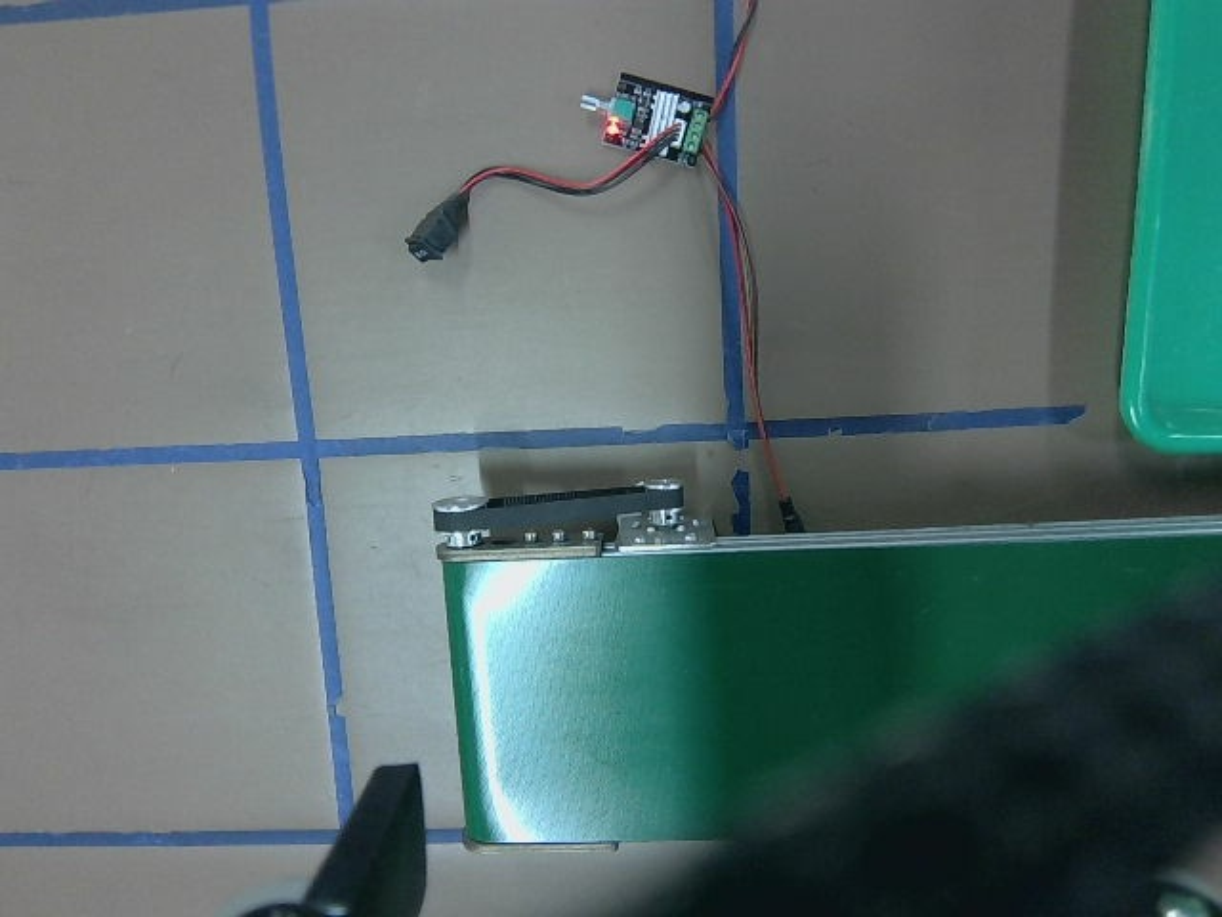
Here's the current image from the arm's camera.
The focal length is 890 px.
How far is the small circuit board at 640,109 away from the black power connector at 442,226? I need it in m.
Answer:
Best guess: 0.118 m.
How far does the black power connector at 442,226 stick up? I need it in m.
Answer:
Its top is 0.024 m up.
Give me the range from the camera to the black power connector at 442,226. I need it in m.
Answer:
Maybe 0.457 m.
